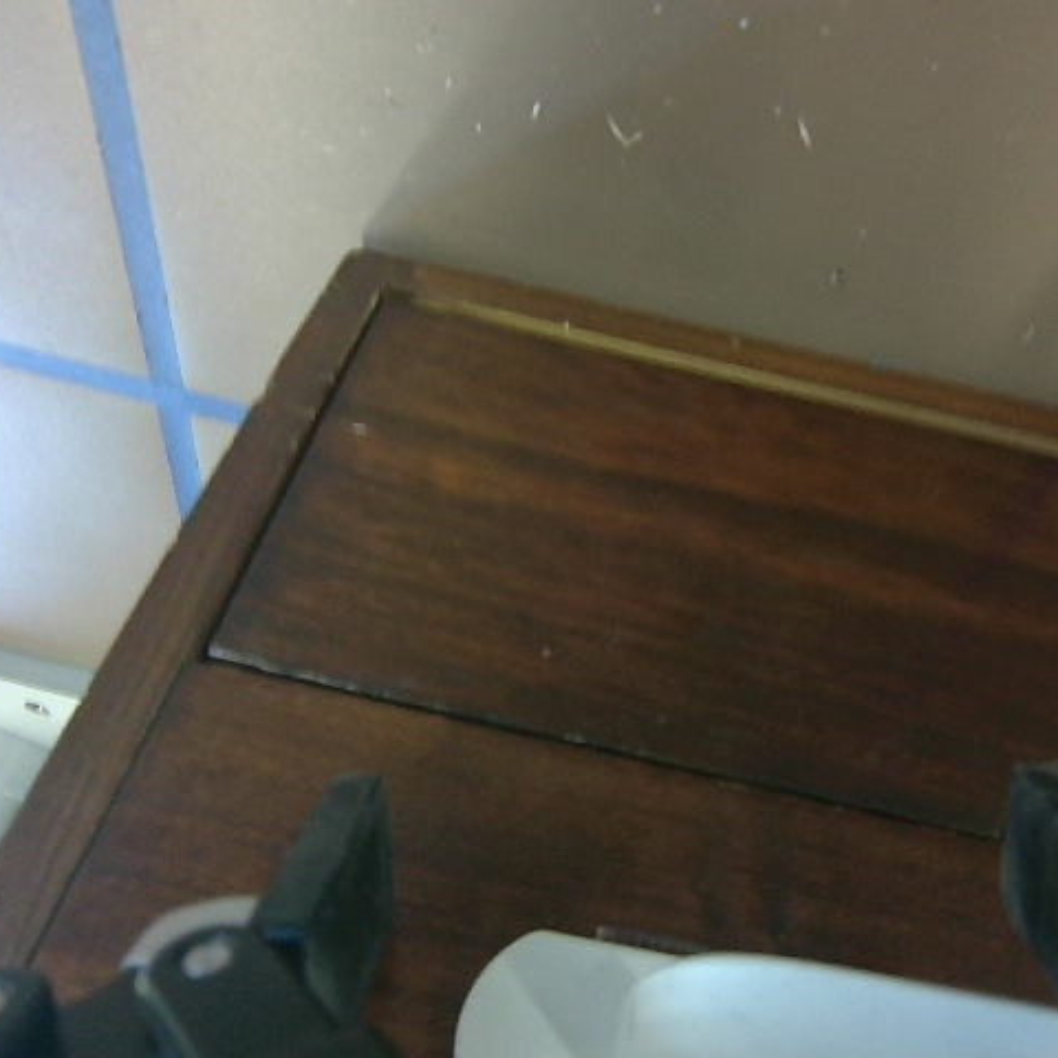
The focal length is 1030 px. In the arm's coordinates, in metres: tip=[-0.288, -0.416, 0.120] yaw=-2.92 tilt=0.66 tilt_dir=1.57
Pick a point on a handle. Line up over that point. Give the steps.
Handle: at (781, 1003)
Spot straight below the gripper: (766, 292)
Gap right in the picture ≈ 0.018 m
Gap up in the picture ≈ -0.037 m
Picture right, in the arm's axes = (cos(yaw), sin(yaw)) = (cos(-2.92), sin(-2.92)) = (-0.976, -0.220)
Picture up, in the arm's axes = (-sin(yaw), cos(yaw)) = (0.220, -0.976)
Move = gap right × picture right + gap up × picture up = 0.018 × (-0.976, -0.220) + (-0.037) × (0.220, -0.976) = (-0.026, 0.032) m
Target = tip + move = (-0.288, -0.416) + (-0.026, 0.032) = (-0.314, -0.384) m
Length of the move = √((-0.026)² + 0.032²) = 0.041 m
Already lined up (within 0.02 m)? 0.041 ≥ 0.02, so no
